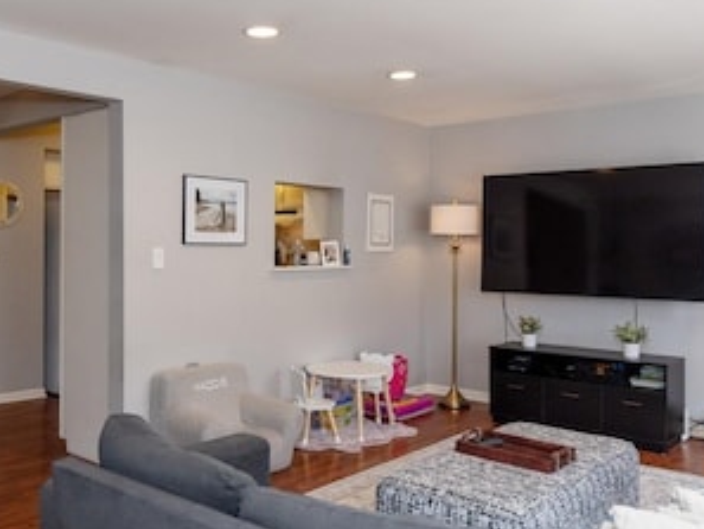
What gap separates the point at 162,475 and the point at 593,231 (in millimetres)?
4258

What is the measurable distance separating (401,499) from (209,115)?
9.02 ft

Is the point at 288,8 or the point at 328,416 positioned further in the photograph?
the point at 328,416

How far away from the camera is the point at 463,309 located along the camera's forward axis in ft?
21.3

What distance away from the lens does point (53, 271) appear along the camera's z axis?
6629mm

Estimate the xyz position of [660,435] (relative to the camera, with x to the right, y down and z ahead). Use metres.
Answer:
(1.91, 1.07, 5.03)

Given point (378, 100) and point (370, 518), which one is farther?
point (378, 100)

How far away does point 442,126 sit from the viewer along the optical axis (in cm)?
660

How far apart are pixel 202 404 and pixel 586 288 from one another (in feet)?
9.41

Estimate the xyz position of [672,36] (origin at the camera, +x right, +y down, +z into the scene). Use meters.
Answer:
(1.57, -1.13, 3.99)

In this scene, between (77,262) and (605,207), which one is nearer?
(77,262)

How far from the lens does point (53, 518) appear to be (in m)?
2.20

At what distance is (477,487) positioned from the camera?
2.97 meters

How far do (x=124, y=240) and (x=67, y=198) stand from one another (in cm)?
76

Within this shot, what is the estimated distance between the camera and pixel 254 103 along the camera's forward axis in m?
5.01

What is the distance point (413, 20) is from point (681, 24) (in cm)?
128

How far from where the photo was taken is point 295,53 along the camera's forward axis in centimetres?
417

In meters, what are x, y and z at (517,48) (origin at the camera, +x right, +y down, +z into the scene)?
(0.85, -1.13, 4.13)

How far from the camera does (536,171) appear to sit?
19.8 ft

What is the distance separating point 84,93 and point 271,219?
61.9 inches

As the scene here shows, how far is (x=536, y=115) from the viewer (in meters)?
6.04

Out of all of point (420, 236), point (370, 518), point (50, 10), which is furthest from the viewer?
point (420, 236)

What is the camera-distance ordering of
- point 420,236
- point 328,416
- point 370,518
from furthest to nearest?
point 420,236
point 328,416
point 370,518
